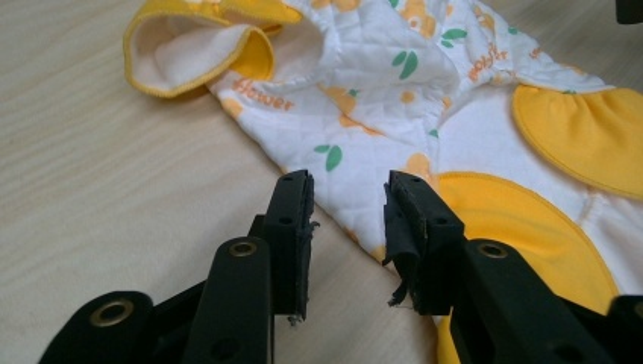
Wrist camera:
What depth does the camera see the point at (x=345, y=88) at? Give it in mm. 153
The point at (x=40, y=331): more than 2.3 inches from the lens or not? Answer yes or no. Yes.
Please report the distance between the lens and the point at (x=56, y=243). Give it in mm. 122
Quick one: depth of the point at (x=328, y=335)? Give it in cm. 12.1
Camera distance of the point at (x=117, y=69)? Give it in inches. 6.4
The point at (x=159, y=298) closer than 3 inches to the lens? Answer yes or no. No.
